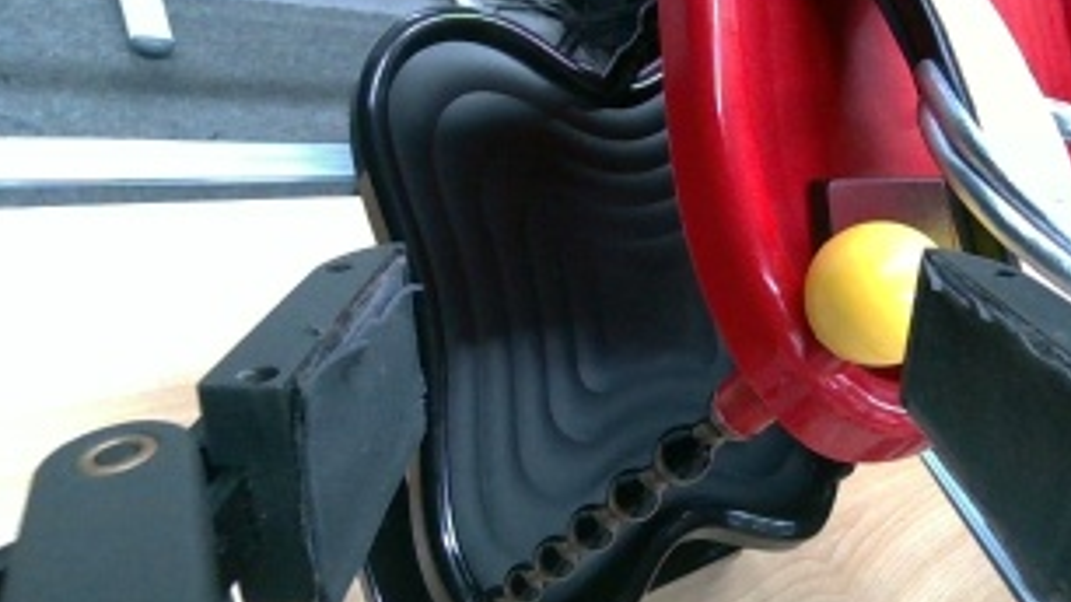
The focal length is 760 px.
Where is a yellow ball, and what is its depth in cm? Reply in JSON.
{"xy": [866, 264], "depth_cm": 16.1}
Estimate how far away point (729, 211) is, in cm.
17.7
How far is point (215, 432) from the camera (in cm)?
7.3
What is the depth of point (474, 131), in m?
0.361
